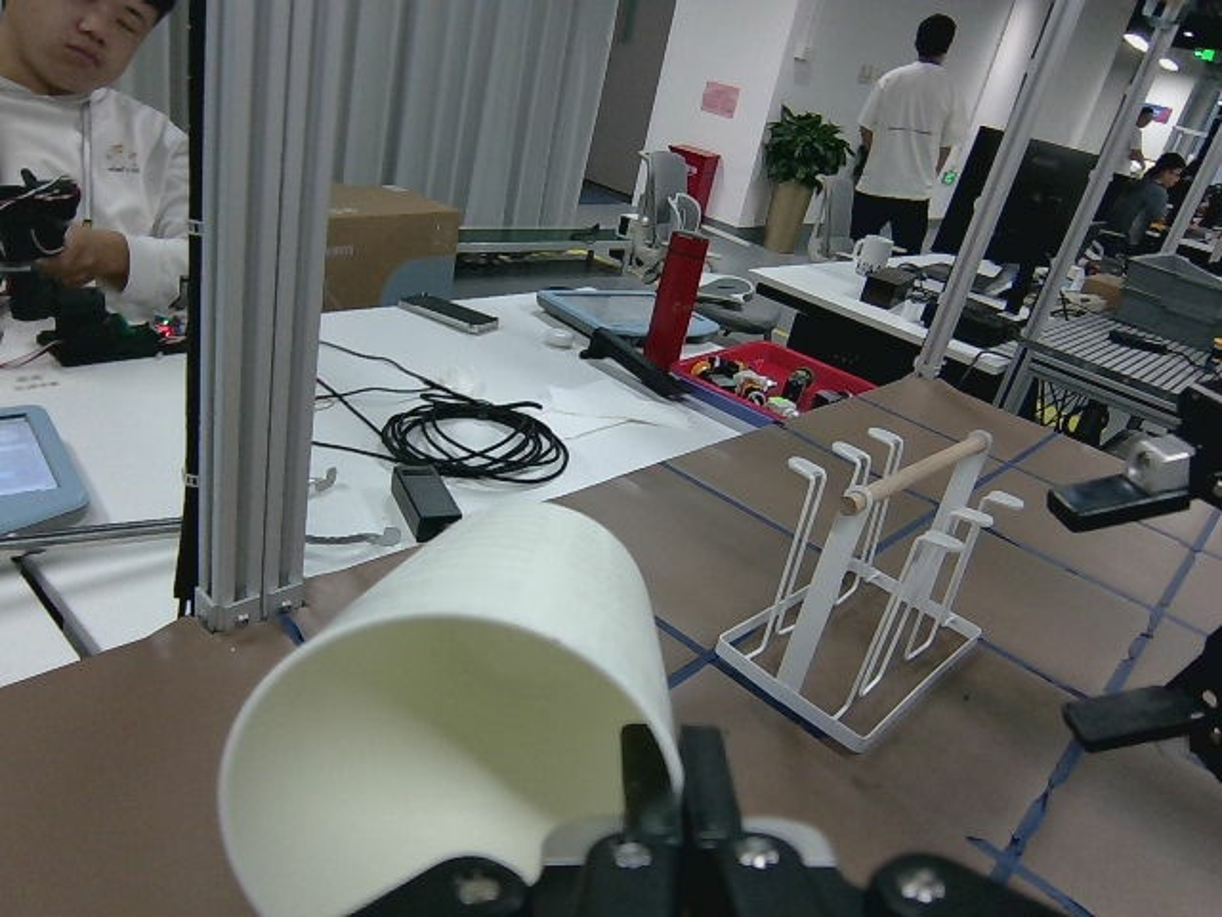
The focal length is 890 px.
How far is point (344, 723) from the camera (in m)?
0.187
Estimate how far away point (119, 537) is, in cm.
74.6
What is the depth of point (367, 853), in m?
0.178
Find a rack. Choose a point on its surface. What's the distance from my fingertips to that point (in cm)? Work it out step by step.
Where the fingertips would meet: pixel (684, 779), depth ≈ 16.0 cm
Rack: pixel (919, 639), depth ≈ 76.8 cm
Ahead = object depth - fingertip depth = 76.8 - 16.0 = 60.8 cm
Right of the fingertips ≈ 25.1 cm
Down from the fingertips ≈ 9.6 cm
Total distance = sqrt(ahead^2 + right^2 + down^2) = sqrt(60.8^2 + 25.1^2 + 9.6^2) = 66.5 cm
